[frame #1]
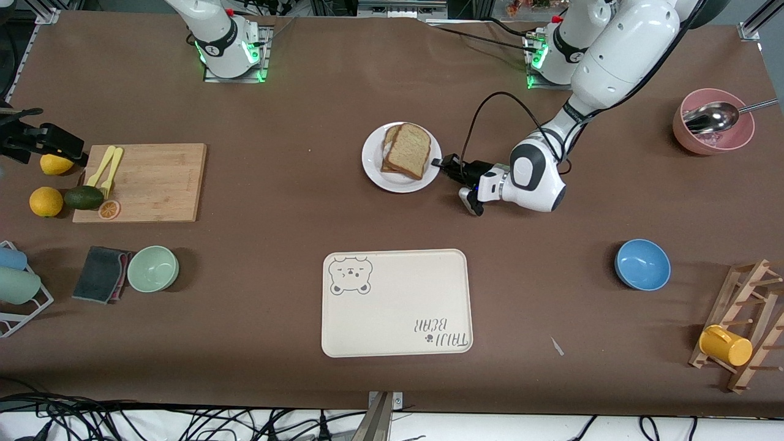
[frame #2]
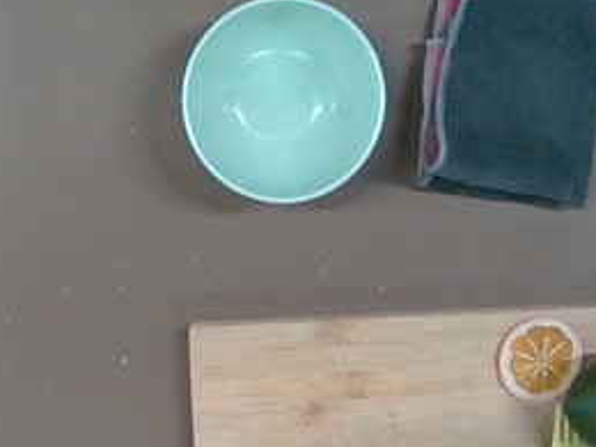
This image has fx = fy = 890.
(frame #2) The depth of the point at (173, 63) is 22.5in.
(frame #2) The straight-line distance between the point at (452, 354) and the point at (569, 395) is 3.1in.
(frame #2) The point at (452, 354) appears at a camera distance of 23.4in.
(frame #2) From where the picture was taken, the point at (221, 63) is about 21.6in away.
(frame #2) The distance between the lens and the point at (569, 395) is 22.9in.
